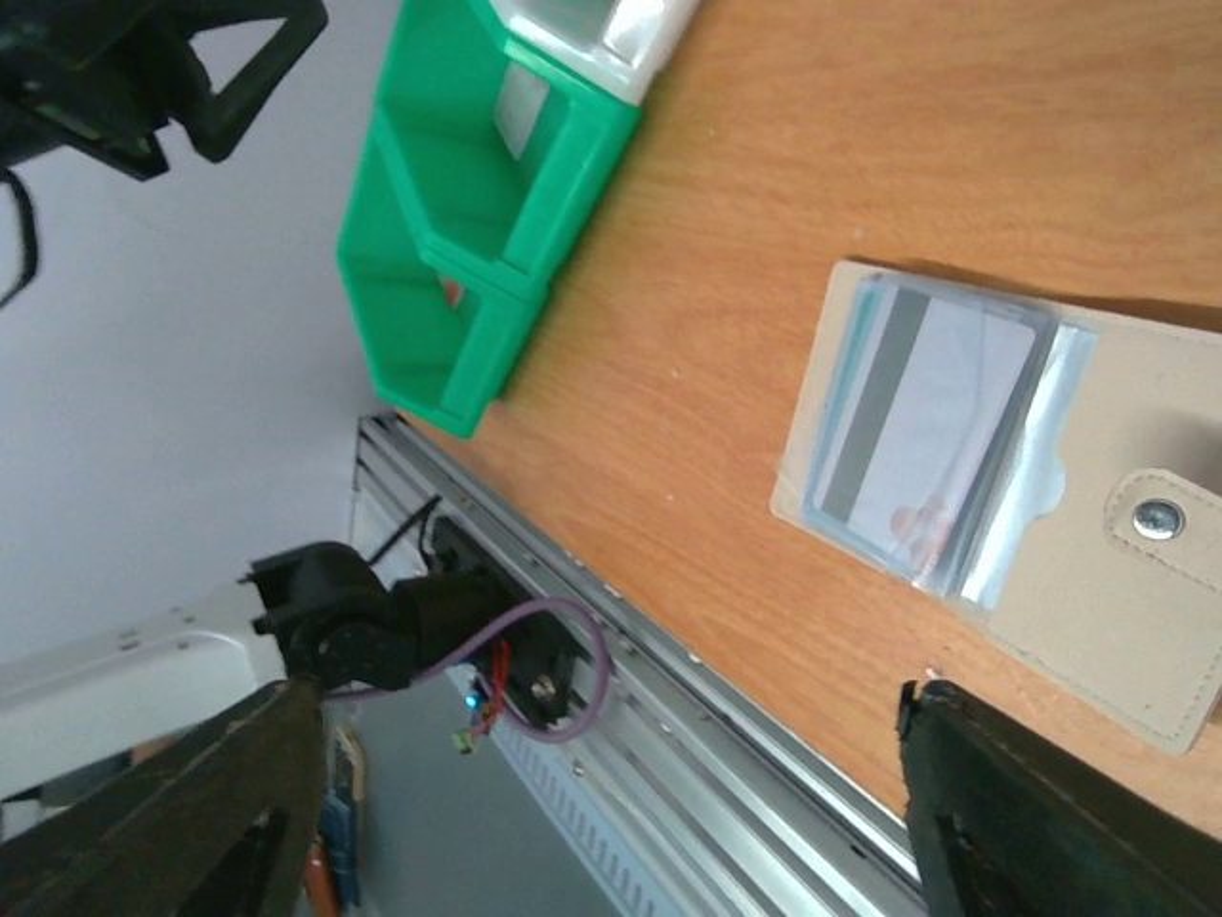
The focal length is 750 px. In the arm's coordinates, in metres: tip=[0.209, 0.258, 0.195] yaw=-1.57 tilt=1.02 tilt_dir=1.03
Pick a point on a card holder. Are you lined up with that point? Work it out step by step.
Card holder: at (1110, 602)
Going straight down, the gripper lands at: (1151, 581)
Gap right in the picture ≈ -0.011 m
Gap up in the picture ≈ -0.008 m
Picture right, in the arm's axes = (cos(yaw), sin(yaw)) = (cos(-1.57), sin(-1.57)) = (0.001, -1.000)
Picture up, in the arm's axes = (-sin(yaw), cos(yaw)) = (1.000, 0.001)
Move = gap right × picture right + gap up × picture up = -0.011 × (0.001, -1.000) + (-0.008) × (1.000, 0.001) = (-0.008, 0.011) m
New position = tip + move = (0.209, 0.258) + (-0.008, 0.011) = (0.201, 0.269) m
Length of the move = √((-0.008)² + 0.011²) = 0.014 m
Lined up (within 0.02 m)? 0.014 < 0.02, so yes
